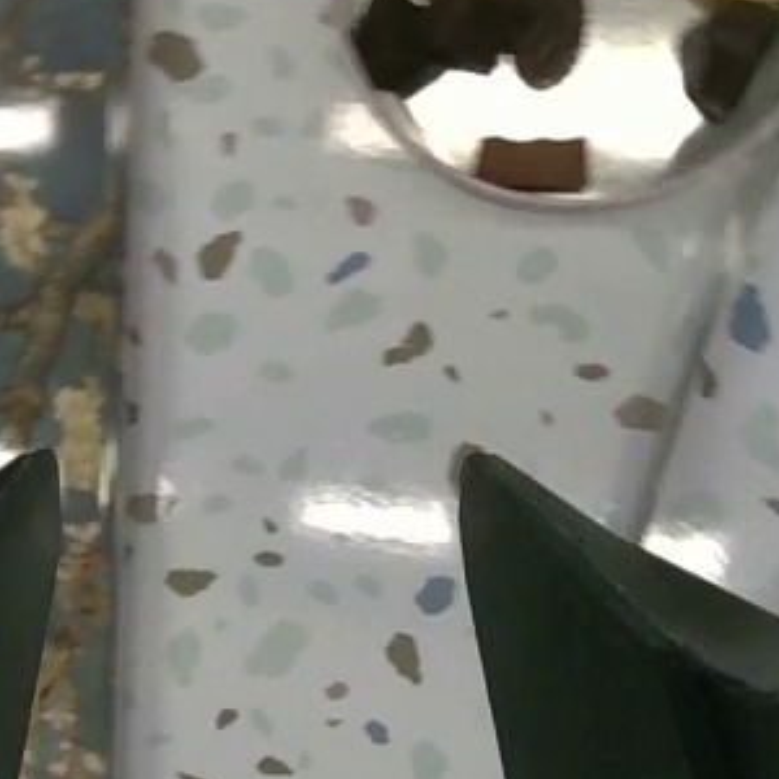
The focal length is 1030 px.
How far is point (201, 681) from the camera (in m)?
0.380
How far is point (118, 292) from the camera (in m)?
0.364
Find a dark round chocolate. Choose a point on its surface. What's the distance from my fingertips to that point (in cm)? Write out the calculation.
Where the fingertips would meet: at (257, 473), depth: about 14.9 cm
Dark round chocolate: at (549, 9), depth: about 30.3 cm
Ahead = object depth - fingertip depth = 30.3 - 14.9 = 15.4 cm
Right of the fingertips: about 8.5 cm
Down from the fingertips: about -12.0 cm
Distance = sqrt(ahead^2 + right^2 + down^2) = sqrt(15.4^2 + 8.5^2 + (-12.0)^2) = 21.3 cm
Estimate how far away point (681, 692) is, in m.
0.070
